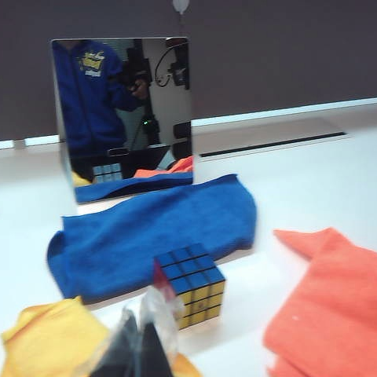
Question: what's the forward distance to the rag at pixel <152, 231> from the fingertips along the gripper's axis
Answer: ~336 mm

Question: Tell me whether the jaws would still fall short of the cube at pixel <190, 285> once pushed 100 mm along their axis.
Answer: yes

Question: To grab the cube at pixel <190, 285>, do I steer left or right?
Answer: right

